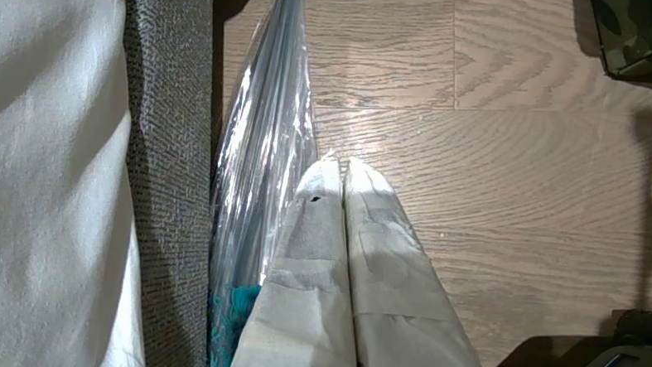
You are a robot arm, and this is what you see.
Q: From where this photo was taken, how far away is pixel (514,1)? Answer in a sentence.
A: Along the camera's viewing axis, pixel (514,1) is 63 centimeters out.
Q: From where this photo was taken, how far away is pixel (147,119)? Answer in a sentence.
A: Along the camera's viewing axis, pixel (147,119) is 30 centimeters out.
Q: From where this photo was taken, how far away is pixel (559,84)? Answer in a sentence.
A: Along the camera's viewing axis, pixel (559,84) is 62 centimeters out.
